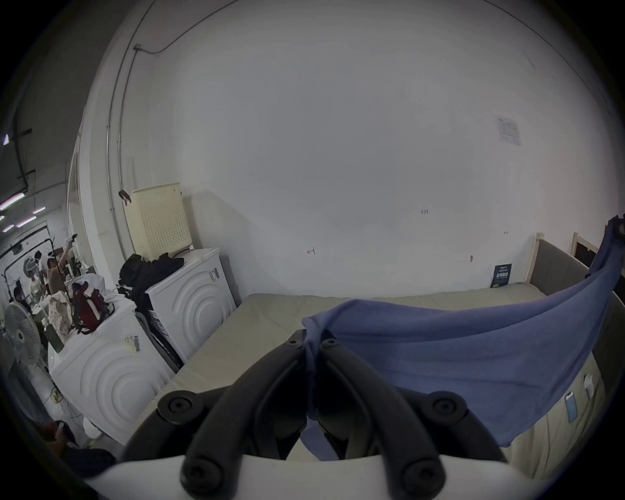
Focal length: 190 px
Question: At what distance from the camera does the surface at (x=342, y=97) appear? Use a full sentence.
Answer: From where the picture was taken, the surface at (x=342, y=97) is about 0.733 m away.

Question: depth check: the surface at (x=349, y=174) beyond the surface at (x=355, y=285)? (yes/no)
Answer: no

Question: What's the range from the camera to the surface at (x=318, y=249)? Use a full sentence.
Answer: The estimated depth of the surface at (x=318, y=249) from the camera is 1.053 m.

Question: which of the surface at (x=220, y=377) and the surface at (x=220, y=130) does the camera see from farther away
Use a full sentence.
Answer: Of the surface at (x=220, y=377) and the surface at (x=220, y=130), the camera is farther from the surface at (x=220, y=130).

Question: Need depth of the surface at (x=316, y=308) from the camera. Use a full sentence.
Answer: As far as I can tell, the surface at (x=316, y=308) is 0.963 m from the camera.

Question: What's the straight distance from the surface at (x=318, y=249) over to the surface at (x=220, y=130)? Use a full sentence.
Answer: The surface at (x=318, y=249) and the surface at (x=220, y=130) are 0.997 m apart.

